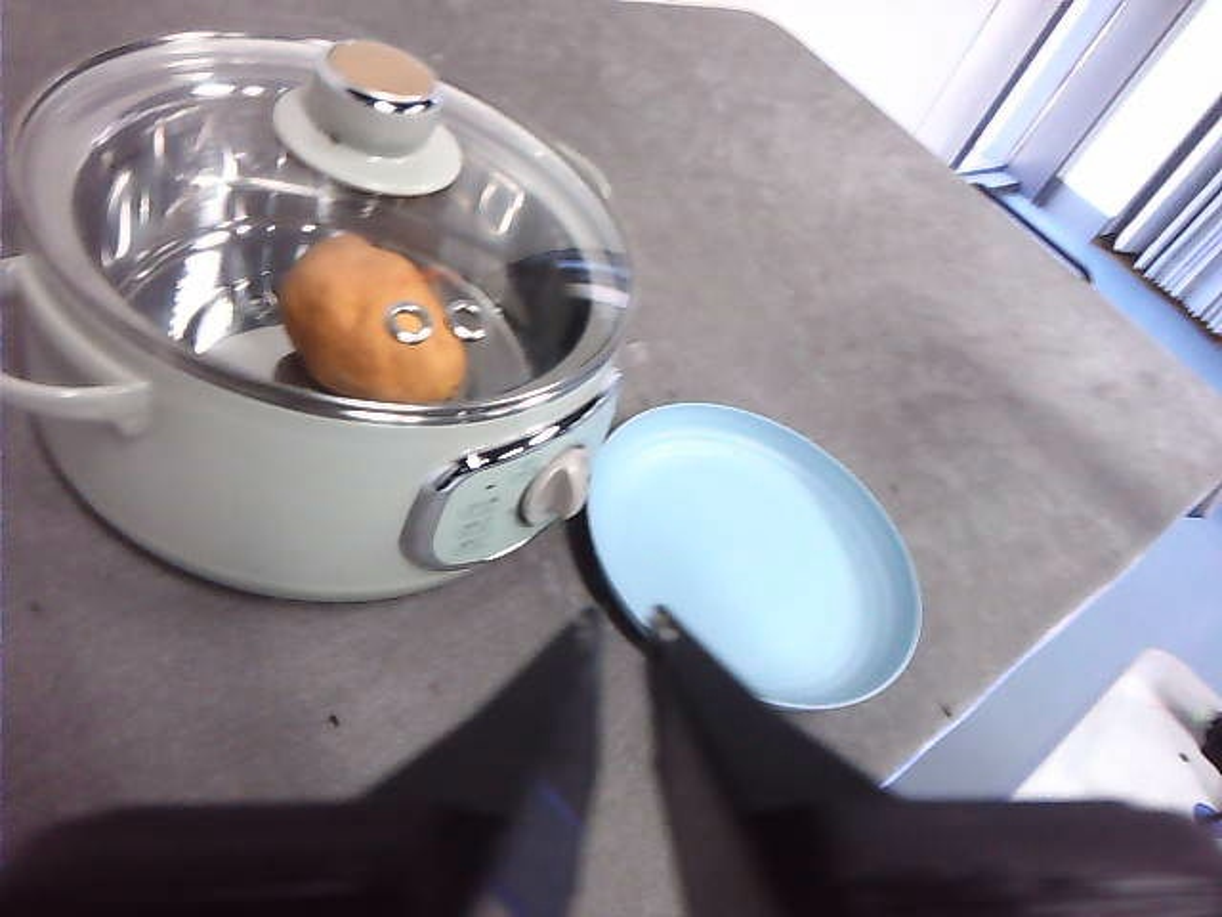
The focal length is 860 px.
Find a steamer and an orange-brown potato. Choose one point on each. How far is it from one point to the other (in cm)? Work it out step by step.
Steamer: at (251, 497), depth ~ 31.2 cm
Orange-brown potato: at (373, 316), depth ~ 36.2 cm
Difference across the image ~ 7.9 cm
Depth difference = 36.2 - 31.2 = 5.0 cm
Total distance = sqrt(difference across the image**2 + depth difference**2) = sqrt(7.9**2 + 5.0**2) = 9.3 cm
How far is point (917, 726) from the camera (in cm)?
46.2
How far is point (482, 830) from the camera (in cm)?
6.7
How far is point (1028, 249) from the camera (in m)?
0.935
